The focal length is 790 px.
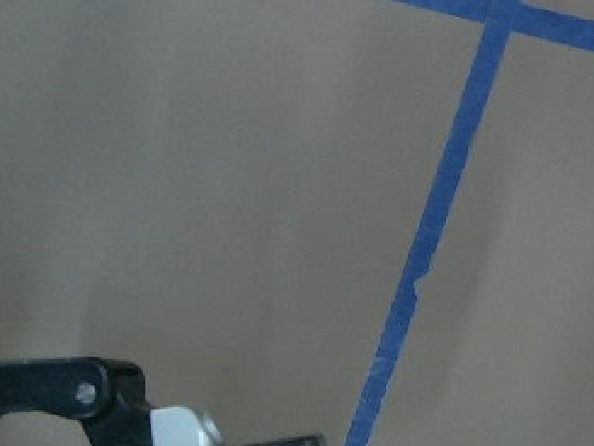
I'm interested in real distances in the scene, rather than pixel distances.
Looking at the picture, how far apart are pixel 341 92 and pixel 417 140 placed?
3.8 centimetres

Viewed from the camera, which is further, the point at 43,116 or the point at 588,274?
the point at 43,116

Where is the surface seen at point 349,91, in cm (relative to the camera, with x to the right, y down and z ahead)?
(2.1, -5.2, 31.0)

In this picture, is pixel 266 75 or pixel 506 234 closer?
pixel 506 234

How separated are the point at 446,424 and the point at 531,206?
0.088 m

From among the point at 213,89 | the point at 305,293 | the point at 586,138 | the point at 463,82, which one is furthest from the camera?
the point at 213,89

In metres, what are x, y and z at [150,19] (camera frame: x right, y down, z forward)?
(-0.065, -0.091, 0.361)

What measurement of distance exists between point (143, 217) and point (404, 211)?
12.8 centimetres

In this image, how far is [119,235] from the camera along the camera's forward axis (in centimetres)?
37.2

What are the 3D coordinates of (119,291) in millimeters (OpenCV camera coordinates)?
(-81, 32, 373)

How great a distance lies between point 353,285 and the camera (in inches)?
12.24

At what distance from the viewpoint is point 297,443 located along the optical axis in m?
0.173

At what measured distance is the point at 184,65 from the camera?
1.152 ft

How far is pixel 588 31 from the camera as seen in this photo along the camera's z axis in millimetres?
263

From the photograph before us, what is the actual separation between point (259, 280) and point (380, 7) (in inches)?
4.77

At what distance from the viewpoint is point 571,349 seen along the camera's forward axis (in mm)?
267

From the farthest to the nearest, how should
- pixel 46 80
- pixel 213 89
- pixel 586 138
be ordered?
pixel 46 80, pixel 213 89, pixel 586 138

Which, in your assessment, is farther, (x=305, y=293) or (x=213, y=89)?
(x=213, y=89)

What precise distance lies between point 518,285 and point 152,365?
17.4 cm

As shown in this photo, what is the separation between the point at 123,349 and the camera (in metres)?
0.372

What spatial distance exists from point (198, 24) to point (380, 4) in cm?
8.7

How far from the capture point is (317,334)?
31.9 cm

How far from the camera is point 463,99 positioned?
0.286 m
